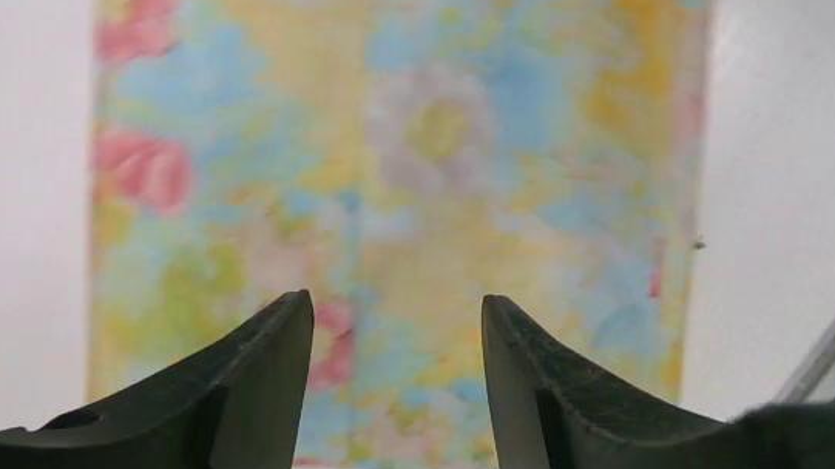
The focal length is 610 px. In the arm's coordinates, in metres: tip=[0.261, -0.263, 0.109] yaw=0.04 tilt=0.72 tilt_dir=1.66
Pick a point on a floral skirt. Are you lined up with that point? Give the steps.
Floral skirt: at (398, 122)
Where the gripper would land if lowered straight down: (412, 241)
Gap right in the picture ≈ -0.004 m
Gap up in the picture ≈ 0.046 m
Picture right, in the arm's axes = (cos(yaw), sin(yaw)) = (cos(0.04), sin(0.04)) = (0.999, 0.040)
Picture up, in the arm's axes = (-sin(yaw), cos(yaw)) = (-0.040, 0.999)
Move = gap right × picture right + gap up × picture up = -0.004 × (0.999, 0.040) + 0.046 × (-0.040, 0.999) = (-0.006, 0.046) m
Target = tip + move = (0.261, -0.263) + (-0.006, 0.046) = (0.255, -0.217) m
Distance to move = √((-0.006)² + 0.046²) = 0.046 m
Lined up (within 0.02 m)? 0.046 ≥ 0.02, so no
